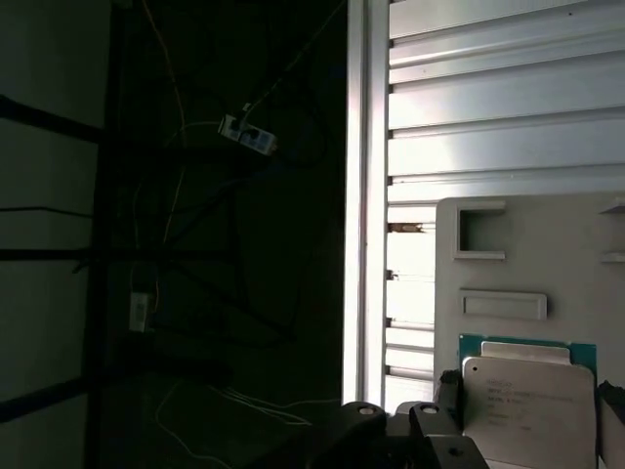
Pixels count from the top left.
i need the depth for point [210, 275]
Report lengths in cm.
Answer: around 126.6 centimetres
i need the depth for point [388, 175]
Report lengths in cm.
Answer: around 29.7 centimetres
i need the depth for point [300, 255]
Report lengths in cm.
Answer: around 117.3 centimetres
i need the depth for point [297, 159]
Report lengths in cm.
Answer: around 119.2 centimetres
